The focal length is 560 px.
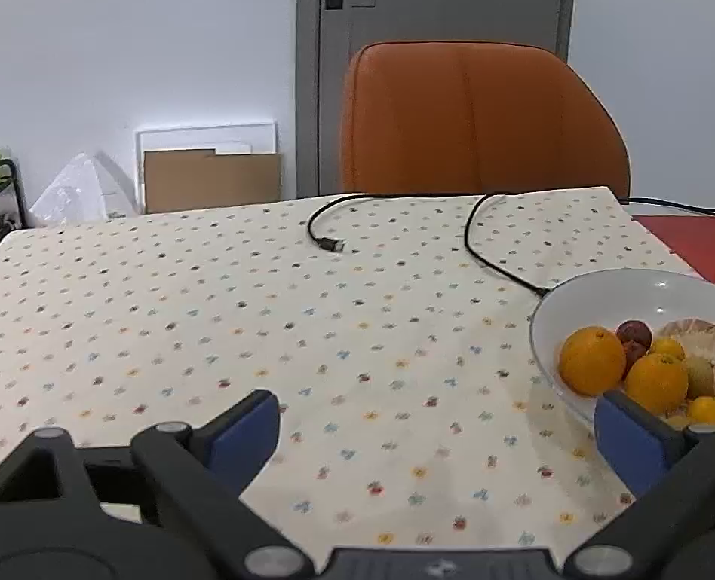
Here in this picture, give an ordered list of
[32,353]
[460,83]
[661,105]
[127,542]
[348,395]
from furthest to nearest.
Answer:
1. [661,105]
2. [460,83]
3. [32,353]
4. [348,395]
5. [127,542]

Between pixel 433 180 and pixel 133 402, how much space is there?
1.597 feet

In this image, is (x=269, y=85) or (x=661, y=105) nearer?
(x=661, y=105)

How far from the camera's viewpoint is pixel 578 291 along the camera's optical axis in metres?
0.36

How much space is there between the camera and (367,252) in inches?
19.19

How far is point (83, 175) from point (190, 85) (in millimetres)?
423

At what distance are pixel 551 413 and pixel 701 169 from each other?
41.63 inches

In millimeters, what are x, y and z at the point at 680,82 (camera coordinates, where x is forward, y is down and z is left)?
(1090, -488, -743)

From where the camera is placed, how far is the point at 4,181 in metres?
1.56

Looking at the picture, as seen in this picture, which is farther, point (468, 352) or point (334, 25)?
point (334, 25)

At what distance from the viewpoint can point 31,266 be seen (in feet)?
1.55

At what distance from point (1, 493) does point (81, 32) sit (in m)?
1.80

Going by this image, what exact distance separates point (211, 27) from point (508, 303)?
147.1 centimetres

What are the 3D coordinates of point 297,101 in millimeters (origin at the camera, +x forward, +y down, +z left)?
(1640, -569, 193)

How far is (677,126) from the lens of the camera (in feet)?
3.72

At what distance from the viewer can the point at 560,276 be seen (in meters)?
0.45

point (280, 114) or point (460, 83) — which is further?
point (280, 114)

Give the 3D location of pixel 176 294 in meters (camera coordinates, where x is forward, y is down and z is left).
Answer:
(0.428, 0.004, 0.143)

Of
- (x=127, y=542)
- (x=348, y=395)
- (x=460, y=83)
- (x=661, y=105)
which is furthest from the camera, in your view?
(x=661, y=105)

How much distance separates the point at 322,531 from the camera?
0.25 meters

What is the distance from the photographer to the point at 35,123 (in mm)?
1571

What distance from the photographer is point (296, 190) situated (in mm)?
1778

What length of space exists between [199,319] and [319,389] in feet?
0.39
